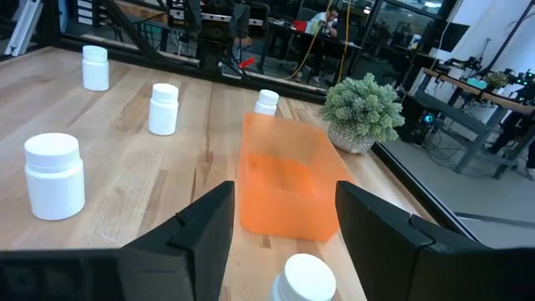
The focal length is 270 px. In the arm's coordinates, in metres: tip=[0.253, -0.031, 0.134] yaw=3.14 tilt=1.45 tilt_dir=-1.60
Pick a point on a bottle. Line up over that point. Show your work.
Bottle: at (54, 164)
Where the gripper would land: below the picture
Error right in the picture ≈ -0.171 m
Error up in the picture ≈ 0.106 m
Picture right, in the arm's axes = (cos(yaw), sin(yaw)) = (cos(3.14), sin(3.14)) = (-1.000, 0.002)
Picture up, in the arm's axes = (-sin(yaw), cos(yaw)) = (-0.002, -1.000)
Move = error right × picture right + error up × picture up = -0.171 × (-1.000, 0.002) + 0.106 × (-0.002, -1.000) = (0.171, -0.106) m
Target = tip + move = (0.253, -0.031) + (0.171, -0.106) = (0.424, -0.137) m
Length of the move = √(0.171² + (-0.106)²) = 0.201 m
Lined up before moving (within 0.02 m)? 0.201 ≥ 0.02, so no
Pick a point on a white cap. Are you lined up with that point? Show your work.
White cap: at (51, 147)
Where the gripper would land: below the picture
Error right in the picture ≈ -0.178 m
Error up in the picture ≈ 0.115 m
Picture right, in the arm's axes = (cos(yaw), sin(yaw)) = (cos(3.14), sin(3.14)) = (-1.000, 0.002)
Picture up, in the arm's axes = (-sin(yaw), cos(yaw)) = (-0.002, -1.000)
Move = error right × picture right + error up × picture up = -0.178 × (-1.000, 0.002) + 0.115 × (-0.002, -1.000) = (0.178, -0.115) m
Target = tip + move = (0.253, -0.031) + (0.178, -0.115) = (0.431, -0.146) m
Length of the move = √(0.178² + (-0.115)²) = 0.212 m
Lined up (within 0.02 m)? 0.212 ≥ 0.02, so no
